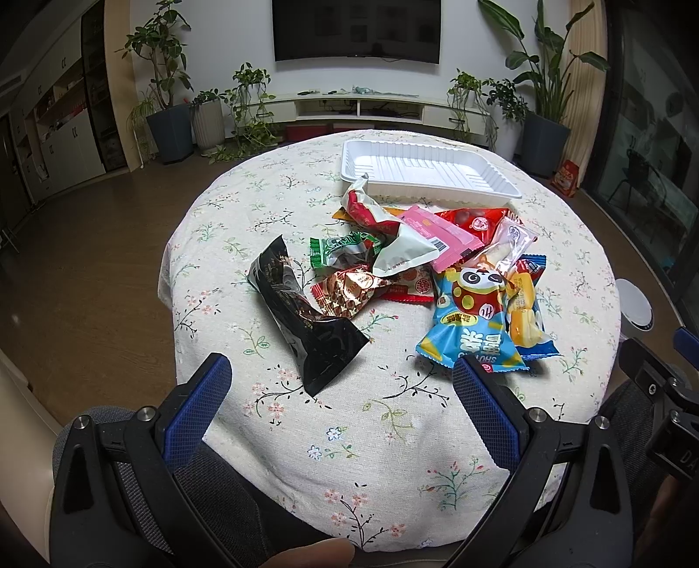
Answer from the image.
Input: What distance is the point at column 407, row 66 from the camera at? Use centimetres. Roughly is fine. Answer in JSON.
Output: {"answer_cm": 165}
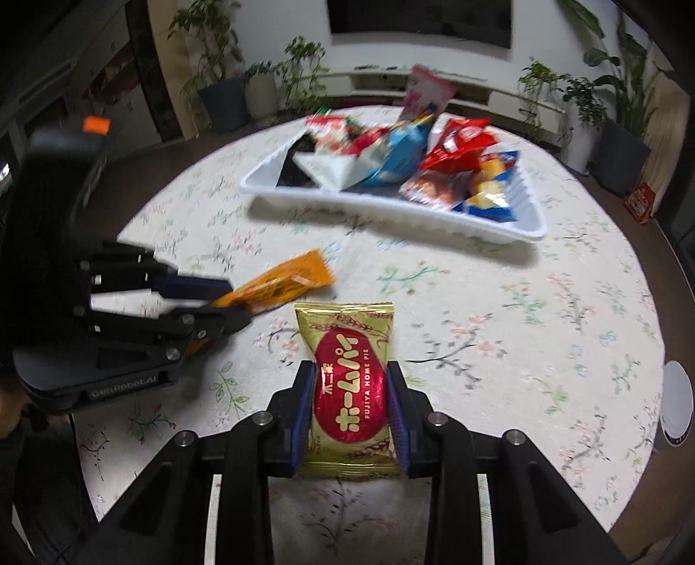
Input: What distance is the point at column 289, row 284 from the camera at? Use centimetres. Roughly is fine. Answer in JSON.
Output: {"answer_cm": 17}
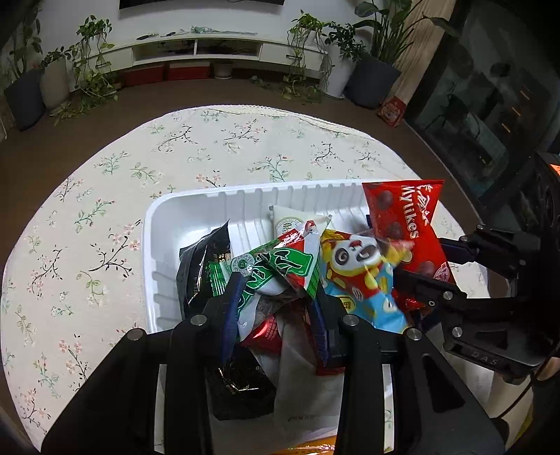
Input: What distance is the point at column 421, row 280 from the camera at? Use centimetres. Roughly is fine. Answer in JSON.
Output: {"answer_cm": 12}
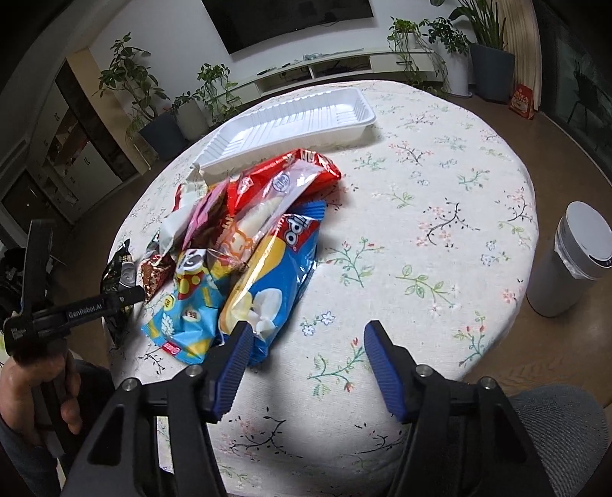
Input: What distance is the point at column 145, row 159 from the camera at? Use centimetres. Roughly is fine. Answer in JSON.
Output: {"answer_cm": 220}
